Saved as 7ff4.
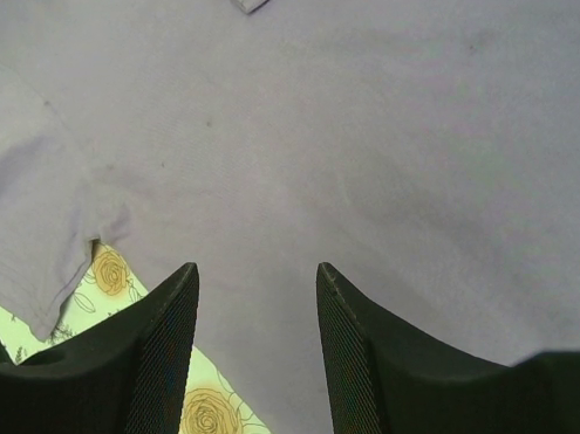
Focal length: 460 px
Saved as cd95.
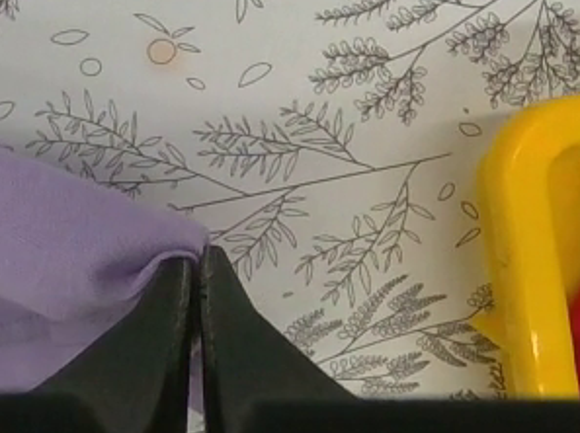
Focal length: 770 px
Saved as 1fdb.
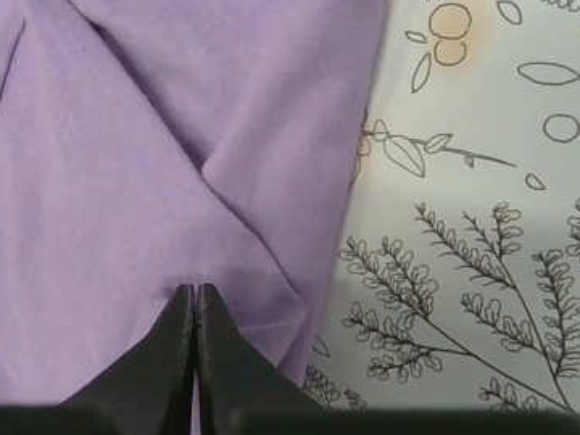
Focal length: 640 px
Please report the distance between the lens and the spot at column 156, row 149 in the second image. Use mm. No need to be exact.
around 234 millimeters
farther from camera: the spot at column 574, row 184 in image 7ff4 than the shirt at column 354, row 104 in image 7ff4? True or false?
false
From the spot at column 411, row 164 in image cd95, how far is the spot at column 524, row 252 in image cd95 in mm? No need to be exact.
around 65 millimeters
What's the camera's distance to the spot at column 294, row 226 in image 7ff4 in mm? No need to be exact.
around 224 millimeters
